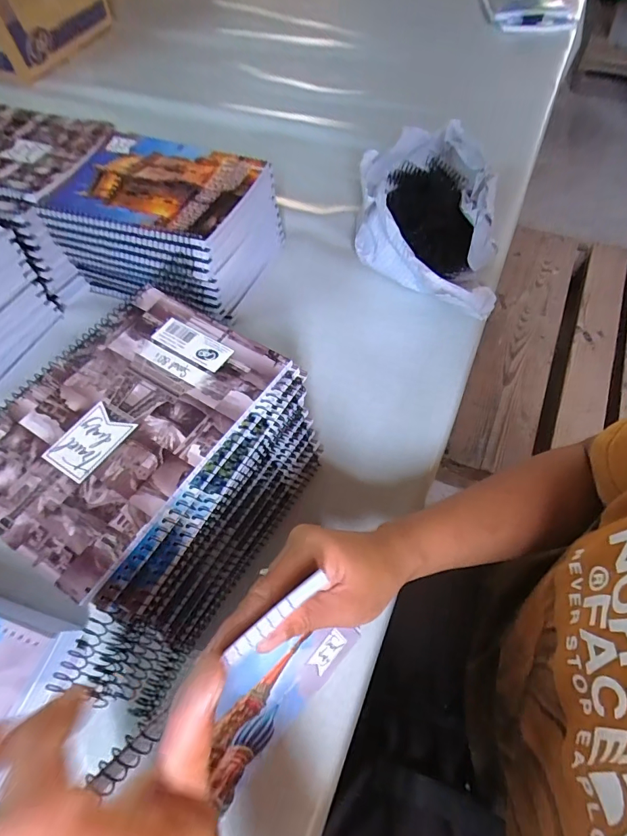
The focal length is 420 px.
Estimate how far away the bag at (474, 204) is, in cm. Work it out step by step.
Edges: (450, 120), (450, 304)
True span ≈ 22.1 cm
Span in the image = 304 − 120 = 184 px
Depth = focal length × true span / span in the image = 420 × 22.1 / 184 = 50.4 cm
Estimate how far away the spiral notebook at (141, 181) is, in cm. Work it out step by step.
Edges: (39, 206), (271, 172)
True span ≈ 24.6 cm
Span in the image = √((271 − 39)² + (206 − 172)²) = 234 px
Depth = focal length × true span / span in the image = 420 × 24.6 / 234 = 44.2 cm
